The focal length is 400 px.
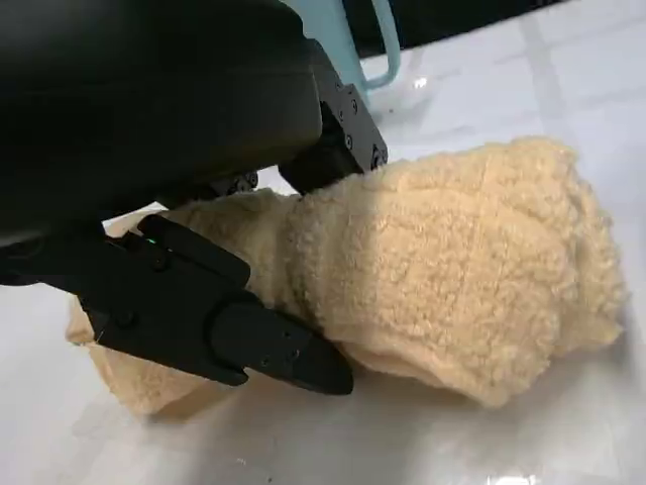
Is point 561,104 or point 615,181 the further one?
point 561,104

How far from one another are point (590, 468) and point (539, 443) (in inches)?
0.43

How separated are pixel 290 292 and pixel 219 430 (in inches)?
2.71

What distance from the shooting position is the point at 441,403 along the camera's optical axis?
115 mm

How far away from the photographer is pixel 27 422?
0.621 ft

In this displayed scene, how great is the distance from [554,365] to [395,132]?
0.182 metres

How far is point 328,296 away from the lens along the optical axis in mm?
100

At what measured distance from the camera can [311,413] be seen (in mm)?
130

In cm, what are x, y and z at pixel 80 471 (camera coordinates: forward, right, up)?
(15.2, -9.6, -8.9)

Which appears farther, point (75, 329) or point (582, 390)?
point (75, 329)

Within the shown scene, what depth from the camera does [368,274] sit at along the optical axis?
9.6 centimetres

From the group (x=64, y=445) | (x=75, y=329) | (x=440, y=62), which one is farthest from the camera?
(x=440, y=62)

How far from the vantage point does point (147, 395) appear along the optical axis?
0.441 ft

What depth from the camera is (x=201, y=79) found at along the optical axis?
6.6 centimetres

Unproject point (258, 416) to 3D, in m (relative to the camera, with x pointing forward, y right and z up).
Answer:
(0.137, -0.024, -0.060)

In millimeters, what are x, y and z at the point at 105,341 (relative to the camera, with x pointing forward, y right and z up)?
(77, -43, -19)

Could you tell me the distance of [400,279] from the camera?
0.093m

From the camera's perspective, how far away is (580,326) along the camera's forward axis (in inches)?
3.74

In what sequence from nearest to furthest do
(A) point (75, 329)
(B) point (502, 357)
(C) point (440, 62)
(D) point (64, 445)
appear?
1. (B) point (502, 357)
2. (A) point (75, 329)
3. (D) point (64, 445)
4. (C) point (440, 62)

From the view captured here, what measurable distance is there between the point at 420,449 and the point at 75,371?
0.186 meters

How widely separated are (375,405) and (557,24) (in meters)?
0.299

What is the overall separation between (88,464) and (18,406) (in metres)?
0.083

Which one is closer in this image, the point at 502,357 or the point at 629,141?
the point at 502,357
